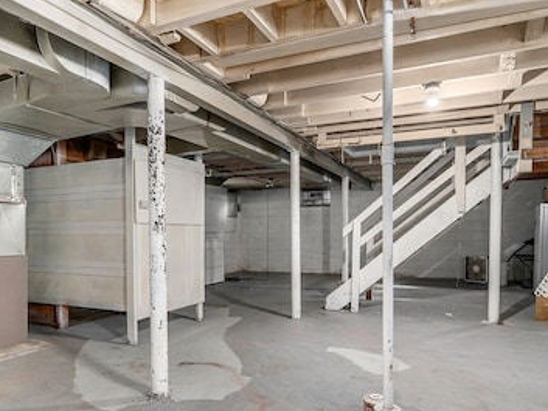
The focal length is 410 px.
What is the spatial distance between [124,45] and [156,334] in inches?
69.2

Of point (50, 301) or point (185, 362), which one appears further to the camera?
point (50, 301)

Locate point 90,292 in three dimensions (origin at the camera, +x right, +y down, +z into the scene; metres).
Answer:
(-1.95, 0.93, 4.10)

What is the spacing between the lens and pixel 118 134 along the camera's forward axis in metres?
4.91

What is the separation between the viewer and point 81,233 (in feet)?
13.8

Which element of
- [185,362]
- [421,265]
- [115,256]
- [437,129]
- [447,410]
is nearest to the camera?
[447,410]

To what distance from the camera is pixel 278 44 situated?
8.94 feet

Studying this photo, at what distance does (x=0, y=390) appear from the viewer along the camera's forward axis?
2.52 metres

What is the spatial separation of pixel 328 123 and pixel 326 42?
75.7 inches

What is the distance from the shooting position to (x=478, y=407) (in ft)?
8.11

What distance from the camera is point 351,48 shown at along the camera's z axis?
9.41 feet

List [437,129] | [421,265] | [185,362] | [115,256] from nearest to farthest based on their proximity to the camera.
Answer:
[185,362] → [115,256] → [437,129] → [421,265]

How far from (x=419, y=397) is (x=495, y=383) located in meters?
0.67

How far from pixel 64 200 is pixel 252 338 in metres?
2.53

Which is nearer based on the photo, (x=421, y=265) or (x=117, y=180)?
(x=117, y=180)

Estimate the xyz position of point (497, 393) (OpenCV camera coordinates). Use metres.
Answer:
(1.47, 1.26, 2.70)

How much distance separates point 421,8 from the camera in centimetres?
239

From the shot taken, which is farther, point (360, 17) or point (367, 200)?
point (367, 200)

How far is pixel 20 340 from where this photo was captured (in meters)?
3.65

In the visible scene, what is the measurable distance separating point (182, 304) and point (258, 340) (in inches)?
43.5

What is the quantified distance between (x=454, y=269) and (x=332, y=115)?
6.34 m

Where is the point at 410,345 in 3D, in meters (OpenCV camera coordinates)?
(1.27, 1.33, 3.83)

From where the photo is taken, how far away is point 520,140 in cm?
439
